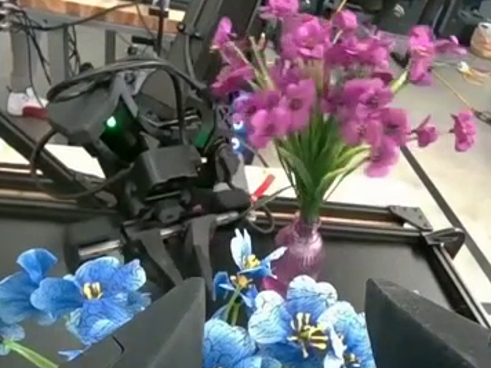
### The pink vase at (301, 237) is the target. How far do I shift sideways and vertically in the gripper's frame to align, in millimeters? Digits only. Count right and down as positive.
[41, 135]

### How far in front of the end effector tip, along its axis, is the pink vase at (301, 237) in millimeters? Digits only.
368

